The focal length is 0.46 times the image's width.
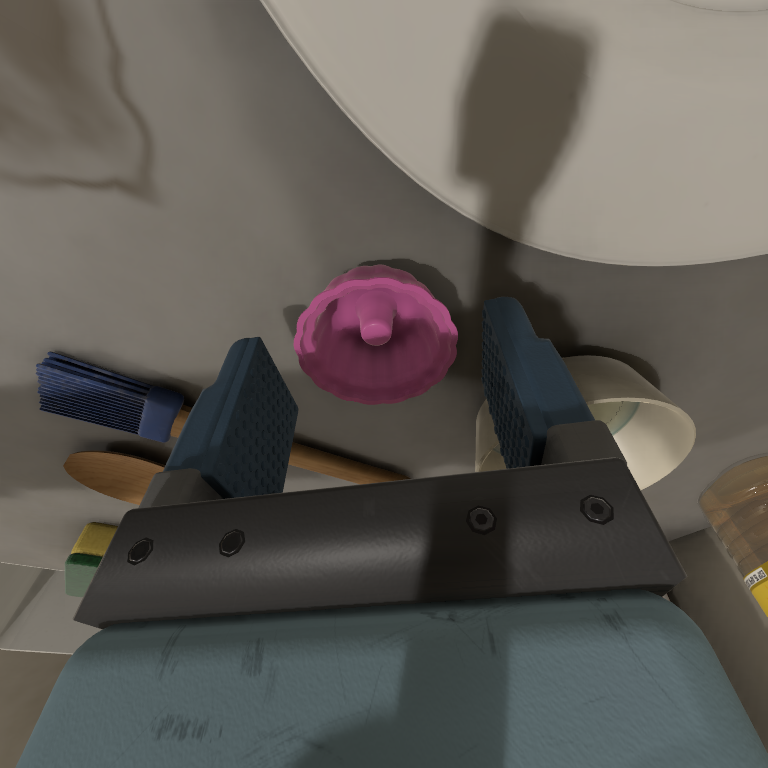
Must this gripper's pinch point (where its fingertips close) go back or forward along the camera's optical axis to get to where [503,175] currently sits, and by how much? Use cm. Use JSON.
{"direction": "back", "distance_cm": 3.3}

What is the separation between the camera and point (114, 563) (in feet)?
0.22

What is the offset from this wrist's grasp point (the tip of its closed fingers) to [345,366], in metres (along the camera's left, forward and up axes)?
(0.015, 0.026, -0.001)

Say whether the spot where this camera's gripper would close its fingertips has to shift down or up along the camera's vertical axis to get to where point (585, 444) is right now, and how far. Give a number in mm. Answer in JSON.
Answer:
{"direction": "down", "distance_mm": 20}

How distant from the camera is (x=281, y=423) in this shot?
0.13m

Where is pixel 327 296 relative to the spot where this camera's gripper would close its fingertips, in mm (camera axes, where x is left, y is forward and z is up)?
(16, -12, 20)

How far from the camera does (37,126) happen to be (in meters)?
0.11

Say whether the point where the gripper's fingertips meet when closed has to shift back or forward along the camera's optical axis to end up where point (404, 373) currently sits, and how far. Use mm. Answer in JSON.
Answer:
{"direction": "forward", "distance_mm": 25}

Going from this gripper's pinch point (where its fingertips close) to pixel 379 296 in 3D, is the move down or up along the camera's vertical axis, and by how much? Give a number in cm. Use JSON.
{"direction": "up", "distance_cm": 2.7}

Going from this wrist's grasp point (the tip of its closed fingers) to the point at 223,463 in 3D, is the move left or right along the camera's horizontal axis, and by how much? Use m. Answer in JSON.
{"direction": "left", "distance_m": 0.038}

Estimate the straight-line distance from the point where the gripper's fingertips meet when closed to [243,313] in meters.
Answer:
0.07

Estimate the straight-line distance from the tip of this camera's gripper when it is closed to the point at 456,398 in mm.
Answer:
78

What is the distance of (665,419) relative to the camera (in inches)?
6.50

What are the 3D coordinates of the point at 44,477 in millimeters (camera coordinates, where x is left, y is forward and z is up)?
(225, 246, -62)

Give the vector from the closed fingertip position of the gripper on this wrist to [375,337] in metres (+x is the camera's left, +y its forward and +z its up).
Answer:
(0.001, 0.012, 0.010)

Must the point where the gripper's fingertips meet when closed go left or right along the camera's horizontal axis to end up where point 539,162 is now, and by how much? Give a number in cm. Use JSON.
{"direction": "right", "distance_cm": 4.2}

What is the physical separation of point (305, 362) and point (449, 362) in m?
0.05

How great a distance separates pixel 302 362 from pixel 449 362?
0.181 ft

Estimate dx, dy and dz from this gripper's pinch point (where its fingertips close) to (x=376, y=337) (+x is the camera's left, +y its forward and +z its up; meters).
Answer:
(0.001, 0.012, 0.010)

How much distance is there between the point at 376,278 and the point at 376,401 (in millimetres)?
57
